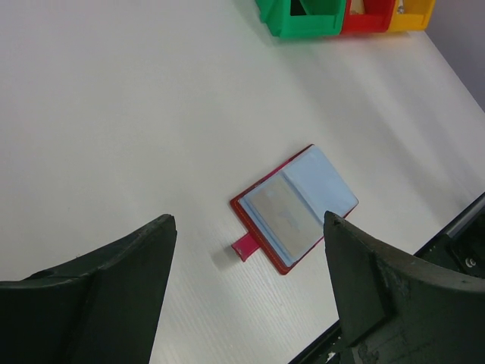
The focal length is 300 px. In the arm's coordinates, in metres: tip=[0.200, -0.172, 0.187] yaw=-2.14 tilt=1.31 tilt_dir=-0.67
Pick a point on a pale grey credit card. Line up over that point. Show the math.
Pale grey credit card: pixel (279, 218)
Going straight down, the gripper lands at: (190, 268)
Gap right in the image ≈ 0.097 m
Gap up in the image ≈ 0.061 m
Image right, in the arm's axes = (cos(yaw), sin(yaw)) = (cos(-2.14), sin(-2.14)) = (-0.539, -0.842)
Image up, in the arm's axes = (-sin(yaw), cos(yaw)) = (0.842, -0.539)
Move = gap right × image right + gap up × image up = 0.097 × (-0.539, -0.842) + 0.061 × (0.842, -0.539) = (-0.001, -0.115) m
Goal = tip + move = (0.200, -0.172) + (-0.001, -0.115) = (0.199, -0.287) m
Length of the move = √((-0.001)² + (-0.115)²) = 0.115 m
Lined up already (within 0.02 m)? 0.115 ≥ 0.02, so no
